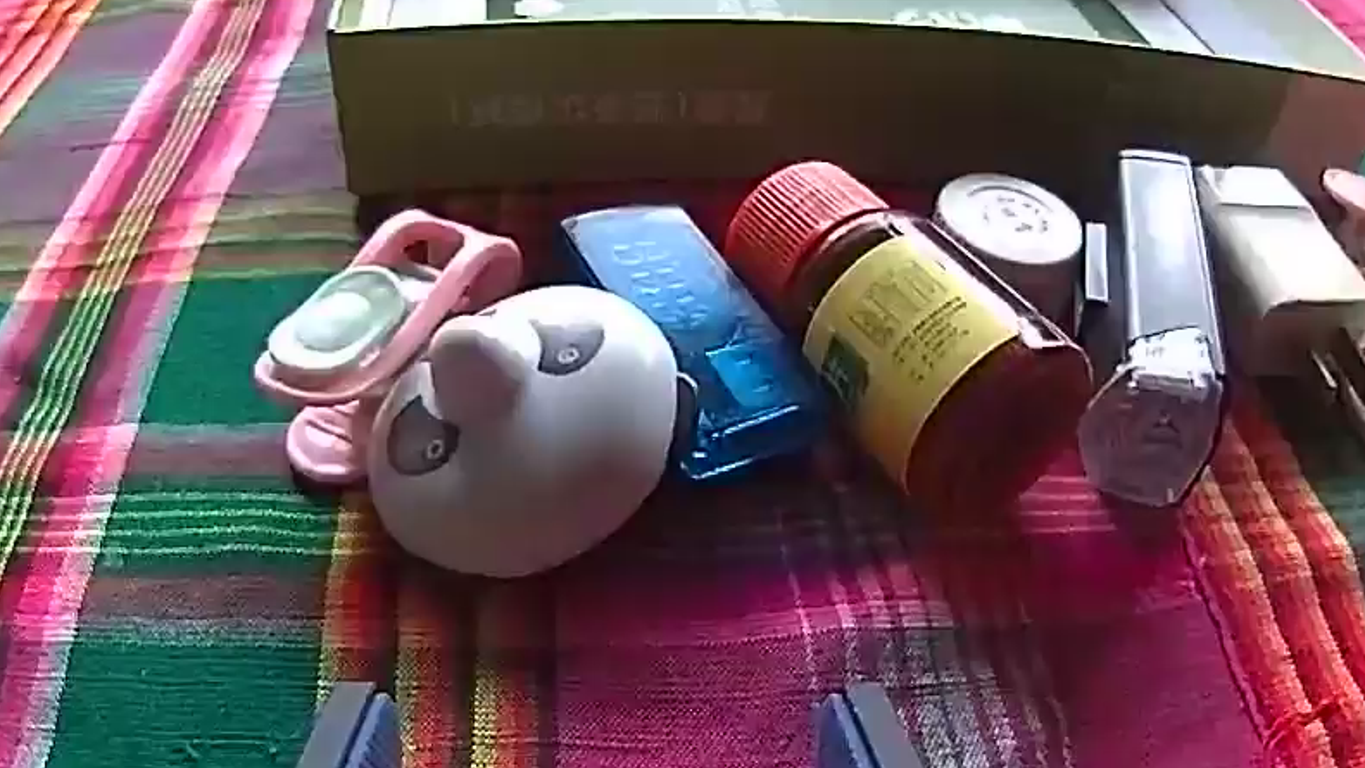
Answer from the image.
Viewed from the camera, which direction does the red-capped bottle at 948,377 move if it trades places with the white panda toy: left or right?
left
If the red-capped bottle at 948,377 and the white panda toy were accidentally swapped, on which side of the white panda toy would the red-capped bottle at 948,377 then be, right or left?
left
